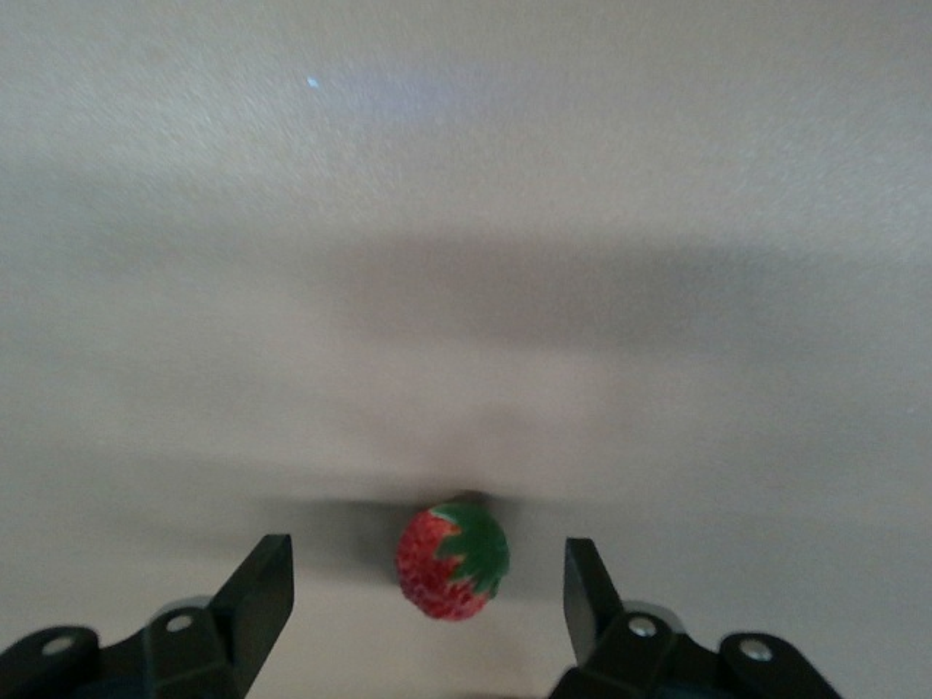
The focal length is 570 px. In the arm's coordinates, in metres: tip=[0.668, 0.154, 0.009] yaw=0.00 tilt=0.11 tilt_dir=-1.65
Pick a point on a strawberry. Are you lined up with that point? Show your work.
Strawberry: pixel (452, 561)
Going straight down, the gripper lands at: (432, 556)
Gap right in the image ≈ 0.006 m
Gap up in the image ≈ 0.007 m
Image right, in the arm's axes = (cos(yaw), sin(yaw)) = (cos(0.00), sin(0.00)) = (1.000, 0.000)
Image up, in the arm's axes = (-sin(yaw), cos(yaw)) = (0.000, 1.000)
Move = gap right * image right + gap up * image up = 0.006 * (1.000, 0.000) + 0.007 * (0.000, 1.000) = (0.006, 0.007) m
New position = tip + move = (0.668, 0.154) + (0.006, 0.007) = (0.674, 0.161) m
Length of the move = sqrt(0.006^2 + 0.007^2) = 0.009 m
Lined up (within 0.02 m)? 0.009 < 0.02, so yes
